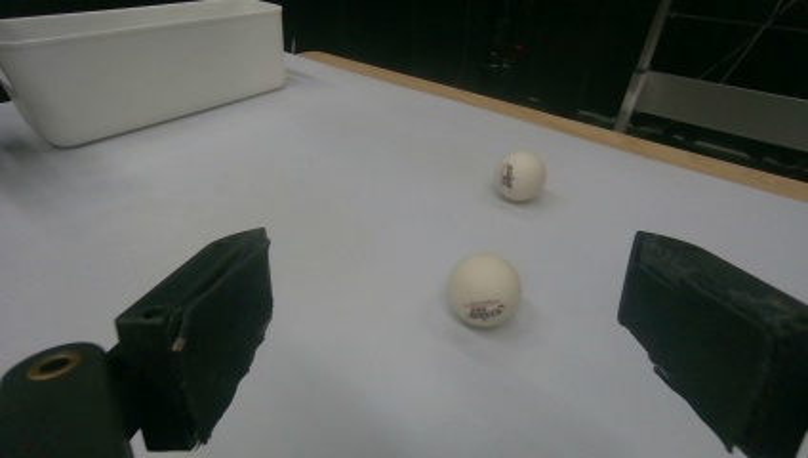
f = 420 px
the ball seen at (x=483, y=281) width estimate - 4 cm.
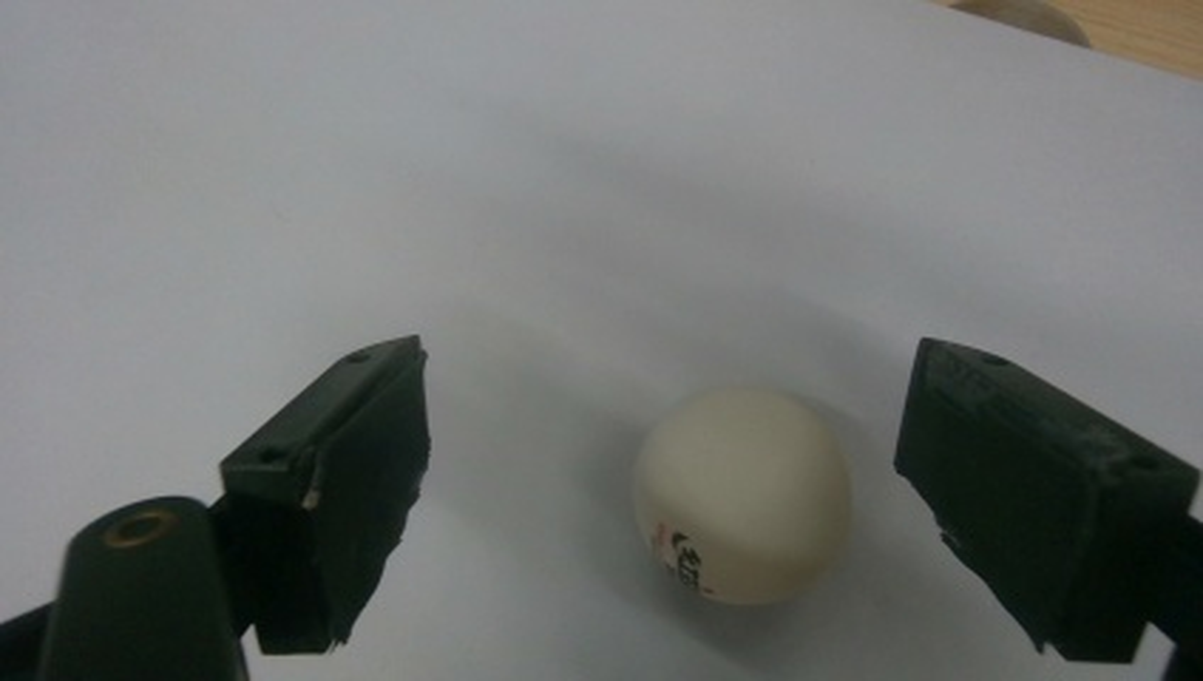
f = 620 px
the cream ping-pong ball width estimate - 4 cm.
